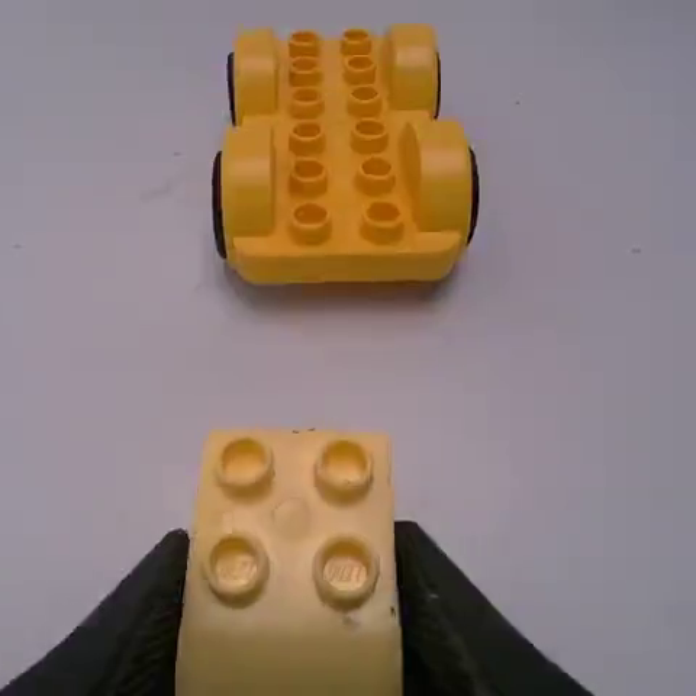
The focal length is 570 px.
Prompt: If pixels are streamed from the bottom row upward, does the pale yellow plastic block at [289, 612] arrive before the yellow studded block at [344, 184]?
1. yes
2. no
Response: 1

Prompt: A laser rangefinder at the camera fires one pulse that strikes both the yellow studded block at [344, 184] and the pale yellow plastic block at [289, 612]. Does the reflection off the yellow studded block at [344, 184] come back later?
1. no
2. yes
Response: 2

